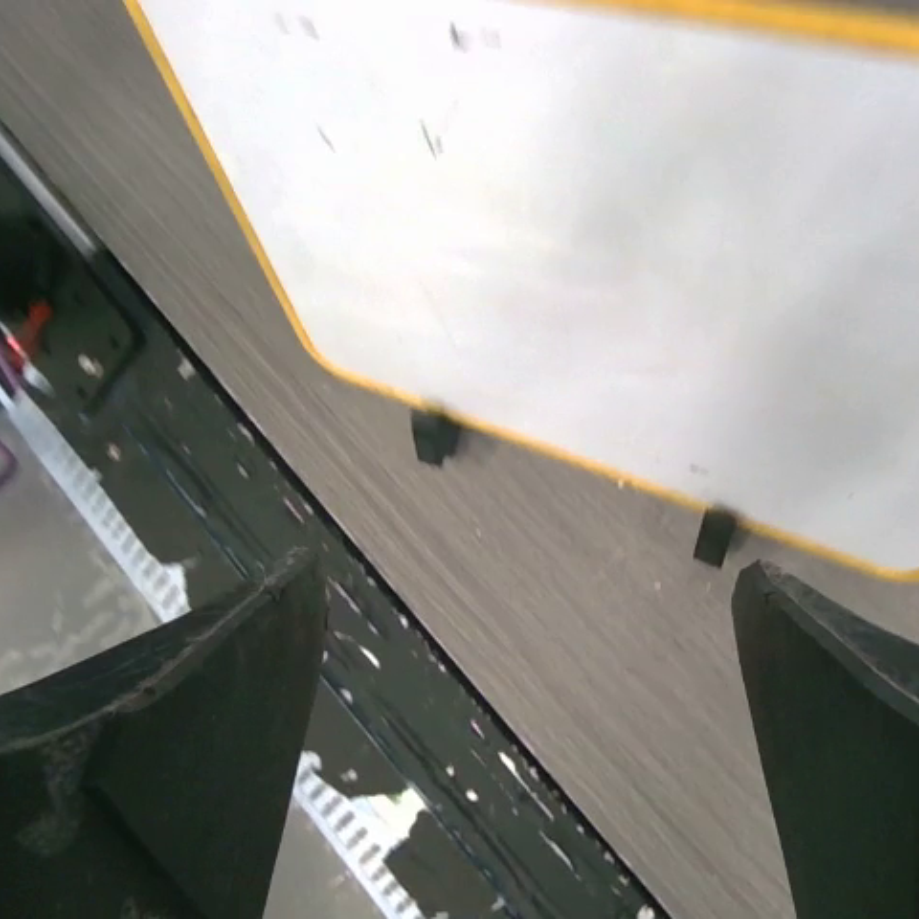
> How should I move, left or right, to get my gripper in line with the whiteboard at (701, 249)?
Right
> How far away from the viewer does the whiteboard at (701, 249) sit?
235mm
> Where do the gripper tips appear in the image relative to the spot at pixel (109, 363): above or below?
Below
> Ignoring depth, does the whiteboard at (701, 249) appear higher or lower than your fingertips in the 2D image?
Higher
